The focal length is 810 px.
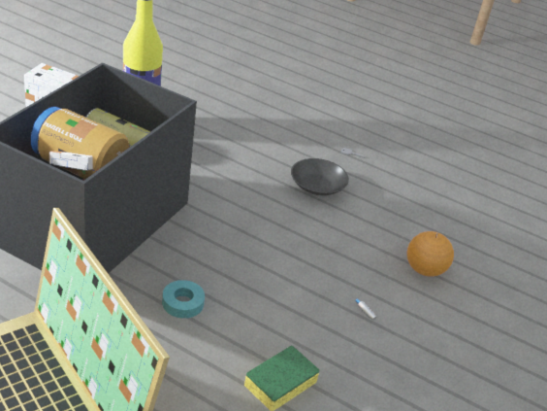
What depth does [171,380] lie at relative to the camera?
3.850ft

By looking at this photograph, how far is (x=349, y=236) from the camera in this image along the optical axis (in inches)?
58.84

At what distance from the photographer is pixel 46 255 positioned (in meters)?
1.170

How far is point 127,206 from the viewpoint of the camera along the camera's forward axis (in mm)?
1298

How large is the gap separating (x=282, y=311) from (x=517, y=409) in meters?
0.386

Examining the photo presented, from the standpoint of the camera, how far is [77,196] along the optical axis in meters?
1.175

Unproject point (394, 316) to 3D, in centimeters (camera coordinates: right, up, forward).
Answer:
(20.0, -18.3, 134.5)

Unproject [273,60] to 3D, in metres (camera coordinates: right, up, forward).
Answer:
(0.001, 0.355, 1.998)

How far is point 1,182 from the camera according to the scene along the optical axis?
124.7cm

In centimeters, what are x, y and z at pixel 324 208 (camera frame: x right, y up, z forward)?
(9.7, -0.6, 155.2)

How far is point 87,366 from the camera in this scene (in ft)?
3.623

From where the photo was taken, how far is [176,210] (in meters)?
1.472

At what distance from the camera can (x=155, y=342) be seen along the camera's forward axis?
37.94 inches
